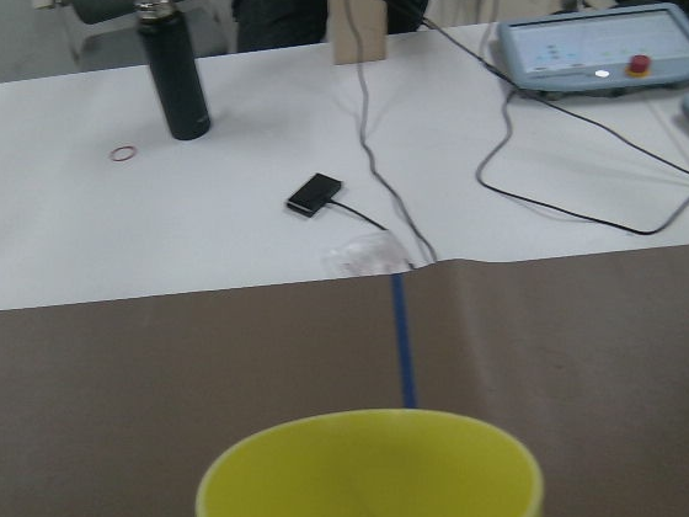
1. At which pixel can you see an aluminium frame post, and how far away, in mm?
Aluminium frame post not visible.
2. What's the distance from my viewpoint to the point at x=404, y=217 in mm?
724
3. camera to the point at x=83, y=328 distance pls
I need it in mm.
526
